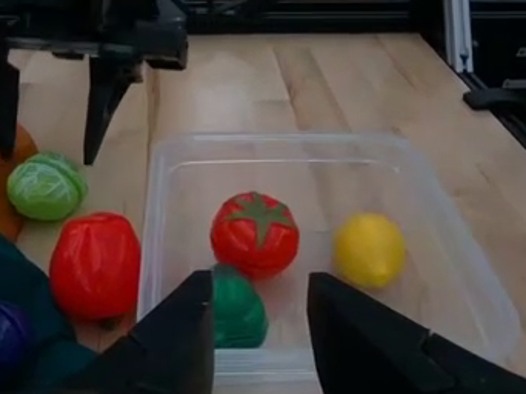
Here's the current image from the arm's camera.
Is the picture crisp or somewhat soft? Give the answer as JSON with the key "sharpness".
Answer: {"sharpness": "somewhat soft"}
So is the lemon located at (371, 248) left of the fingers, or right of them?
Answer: Right.
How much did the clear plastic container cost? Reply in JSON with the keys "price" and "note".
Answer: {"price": null, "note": "The photo doesn't show what the container cost."}
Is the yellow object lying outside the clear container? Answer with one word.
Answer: No
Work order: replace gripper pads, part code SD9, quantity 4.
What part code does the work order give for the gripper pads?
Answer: SD9
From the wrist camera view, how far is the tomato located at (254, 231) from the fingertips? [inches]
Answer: Approx. 7in.
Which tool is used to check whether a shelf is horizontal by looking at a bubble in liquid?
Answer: A spirit level
